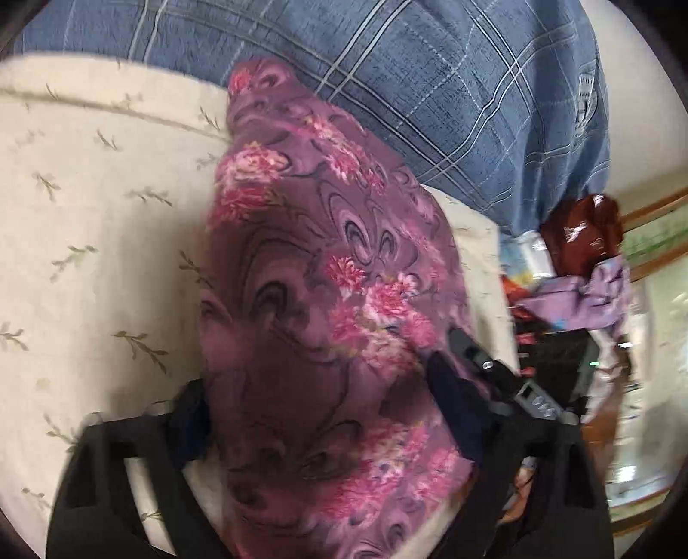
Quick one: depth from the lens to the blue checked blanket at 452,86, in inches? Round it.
6 inches
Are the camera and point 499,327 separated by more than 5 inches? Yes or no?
Yes
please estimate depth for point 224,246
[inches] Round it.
4 inches
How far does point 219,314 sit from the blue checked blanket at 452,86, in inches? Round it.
10 inches
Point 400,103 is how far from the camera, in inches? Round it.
7 inches
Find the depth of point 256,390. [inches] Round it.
3 inches
